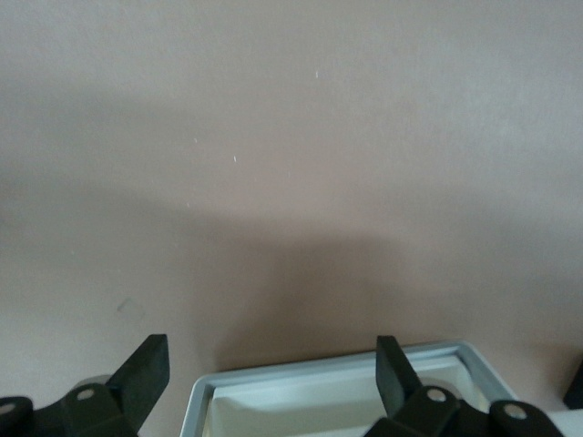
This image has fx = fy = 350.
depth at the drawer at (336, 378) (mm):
358
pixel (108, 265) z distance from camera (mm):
331
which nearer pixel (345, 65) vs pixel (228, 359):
pixel (345, 65)
